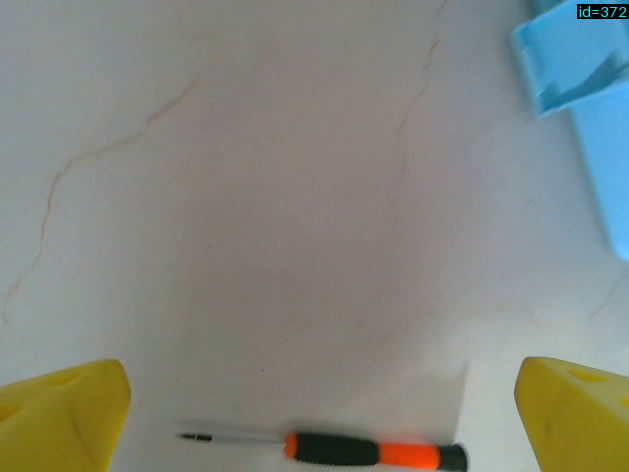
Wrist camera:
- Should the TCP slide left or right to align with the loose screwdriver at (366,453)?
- Right
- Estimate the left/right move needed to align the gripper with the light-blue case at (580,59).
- 12.4 cm to the right
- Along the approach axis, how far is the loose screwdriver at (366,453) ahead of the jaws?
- 5.4 cm
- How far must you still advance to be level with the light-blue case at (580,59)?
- 13.3 cm
